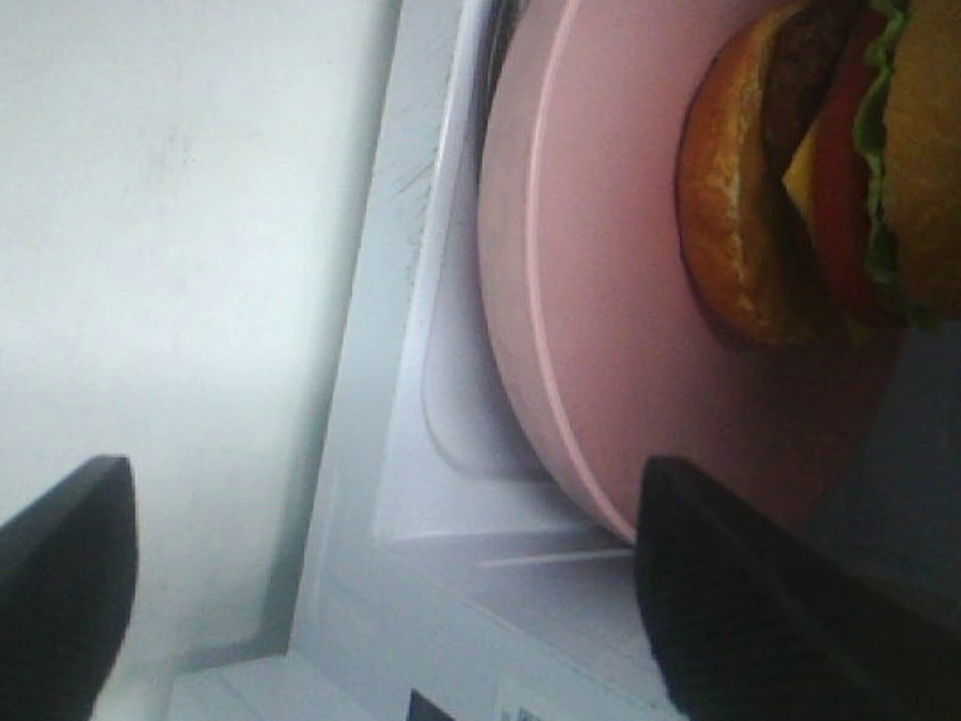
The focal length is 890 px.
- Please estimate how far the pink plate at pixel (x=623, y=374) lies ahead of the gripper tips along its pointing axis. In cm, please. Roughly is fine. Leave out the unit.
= 13
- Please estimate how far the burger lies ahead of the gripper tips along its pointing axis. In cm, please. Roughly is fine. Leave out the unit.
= 12
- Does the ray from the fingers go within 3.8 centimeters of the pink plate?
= No
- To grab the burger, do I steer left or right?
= right
